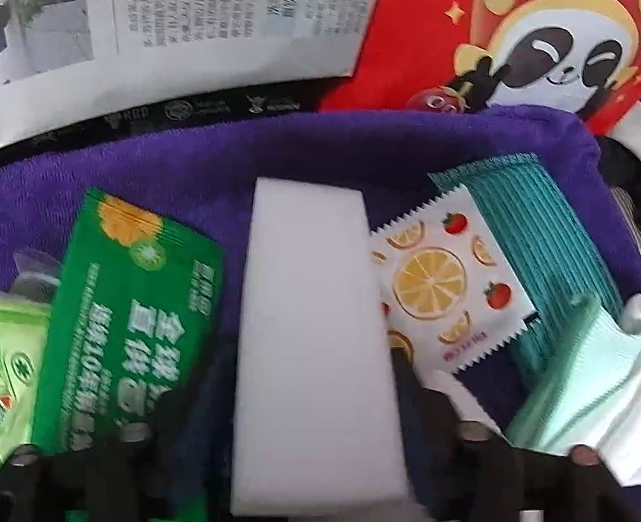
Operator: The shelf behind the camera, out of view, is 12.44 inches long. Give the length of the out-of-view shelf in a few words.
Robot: 12.44 inches
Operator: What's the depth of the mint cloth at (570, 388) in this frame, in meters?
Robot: 0.113 metres
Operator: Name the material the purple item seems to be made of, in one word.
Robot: fabric
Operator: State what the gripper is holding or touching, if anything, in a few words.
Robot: a white rectangular block
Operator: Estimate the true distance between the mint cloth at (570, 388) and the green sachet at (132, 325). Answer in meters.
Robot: 0.146 metres
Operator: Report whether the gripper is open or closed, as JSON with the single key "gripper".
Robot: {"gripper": "open"}
